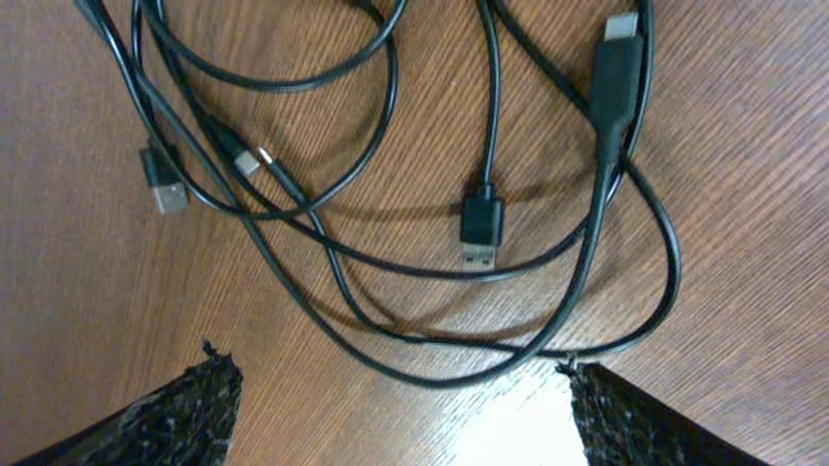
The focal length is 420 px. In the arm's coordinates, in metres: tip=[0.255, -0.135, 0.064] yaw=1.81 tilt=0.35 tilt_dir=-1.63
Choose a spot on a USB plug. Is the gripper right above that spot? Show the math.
USB plug: at (482, 236)
Where the gripper would land: (471, 267)
Error right in the image ≈ 0.003 m
Error up in the image ≈ 0.014 m
Image right, in the arm's axes = (cos(yaw), sin(yaw)) = (cos(1.81), sin(1.81)) = (-0.237, 0.972)
Image up, in the arm's axes = (-sin(yaw), cos(yaw)) = (-0.972, -0.237)
Move = error right * image right + error up * image up = 0.003 * (-0.237, 0.972) + 0.014 * (-0.972, -0.237) = (-0.014, 0.000) m
Goal = tip + move = (0.255, -0.135) + (-0.014, 0.000) = (0.241, -0.135) m
Distance to move = sqrt((-0.014)^2 + 0.000^2) = 0.014 m
Lined up (within 0.02 m)? 0.014 < 0.02, so yes
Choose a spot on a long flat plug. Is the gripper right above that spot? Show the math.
Long flat plug: at (619, 71)
Where the gripper would land: (471, 267)
Error right in the image ≈ 0.038 m
Error up in the image ≈ 0.068 m
Image right, in the arm's axes = (cos(yaw), sin(yaw)) = (cos(1.81), sin(1.81)) = (-0.237, 0.972)
Image up, in the arm's axes = (-sin(yaw), cos(yaw)) = (-0.972, -0.237)
Move = error right * image right + error up * image up = 0.038 * (-0.237, 0.972) + 0.068 * (-0.972, -0.237) = (-0.075, 0.021) m
Goal = tip + move = (0.255, -0.135) + (-0.075, 0.021) = (0.180, -0.114) m
Distance to move = sqrt((-0.075)^2 + 0.021^2) = 0.078 m
Lined up (within 0.02 m)? 0.078 >= 0.02, so no
